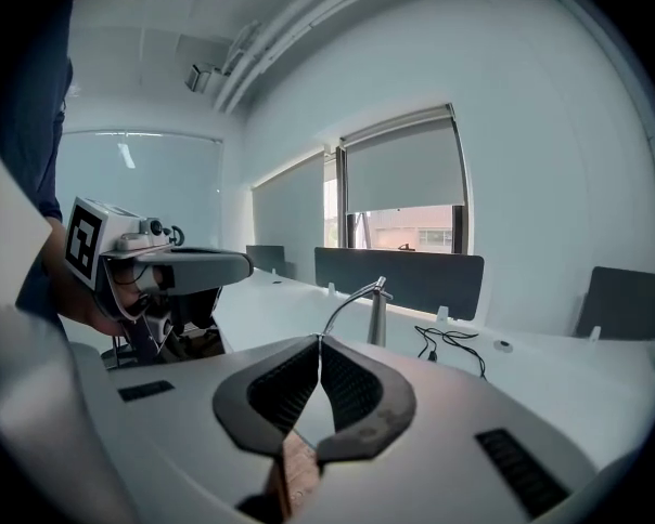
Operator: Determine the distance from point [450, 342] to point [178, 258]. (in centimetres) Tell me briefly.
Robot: Estimated: 62.7 centimetres.
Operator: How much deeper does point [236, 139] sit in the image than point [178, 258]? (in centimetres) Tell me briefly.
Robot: It's 149.4 centimetres farther away.
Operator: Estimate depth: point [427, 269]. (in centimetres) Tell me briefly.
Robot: That's 56.1 centimetres.
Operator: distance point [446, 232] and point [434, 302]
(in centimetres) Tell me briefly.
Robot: Estimated: 65.8 centimetres.
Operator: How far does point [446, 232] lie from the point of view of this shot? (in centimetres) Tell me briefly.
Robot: Looks like 95.2 centimetres.
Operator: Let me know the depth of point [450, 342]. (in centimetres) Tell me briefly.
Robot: Its depth is about 40.4 centimetres.
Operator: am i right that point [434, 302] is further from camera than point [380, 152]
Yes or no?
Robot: No
